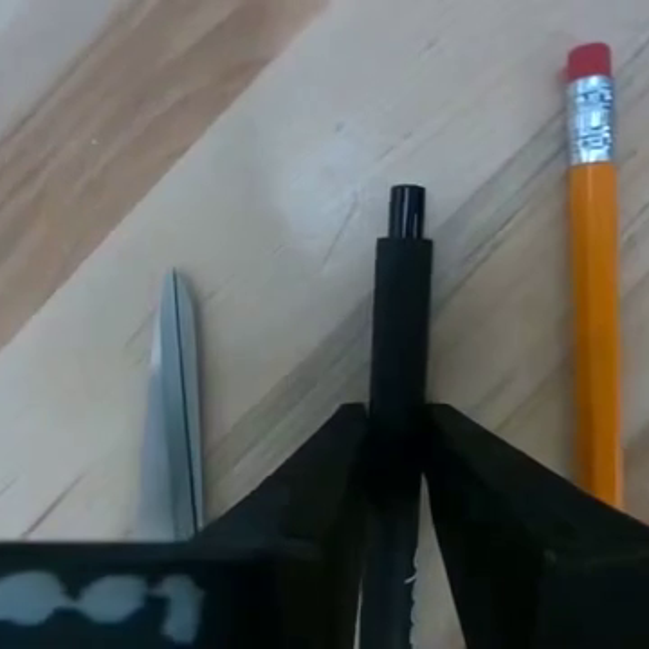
**Left or right: where is the orange pencil seen at (592, 197) relative to the jaws?**
From what I can see, right.

**Is the red eraser seen at (588, 60) less than 10 cm from the gripper's fingertips? Reply YES or NO.**
YES

**For the gripper to line up with the orange pencil seen at (592, 197), what vertical move in the gripper frame is needed? Round it.**
Target offset 4 cm up.

